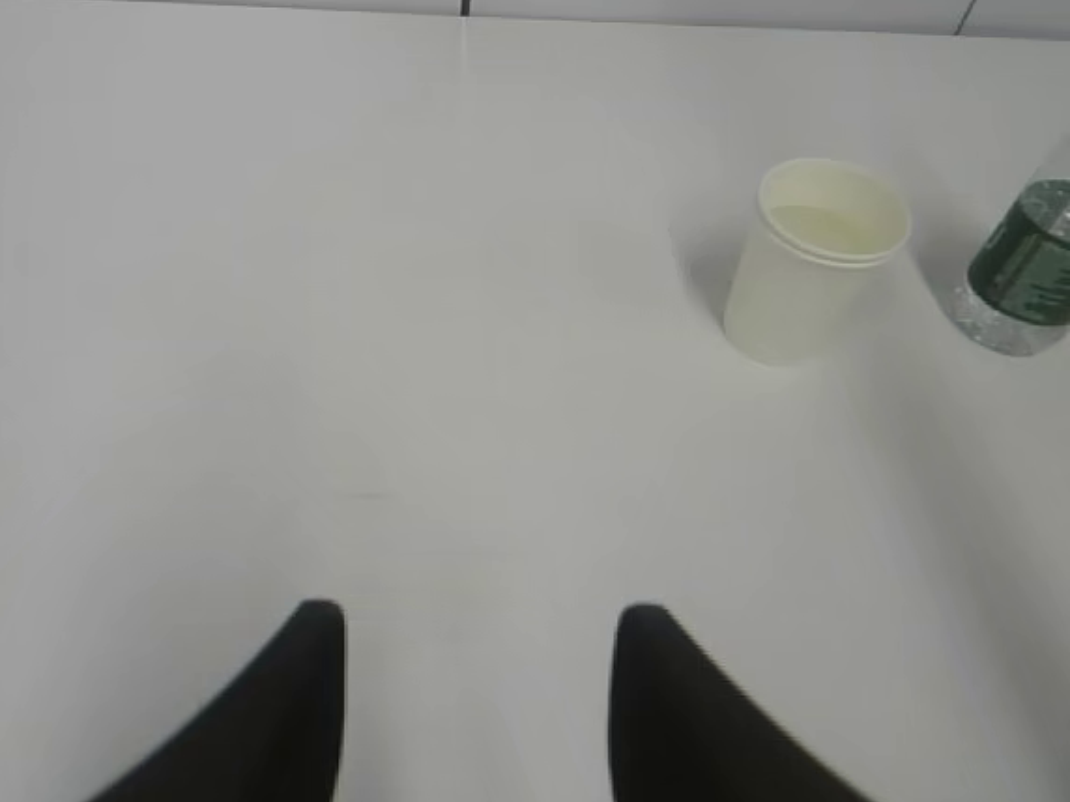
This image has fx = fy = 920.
Tell me how wide the paper cup is. 6.0cm
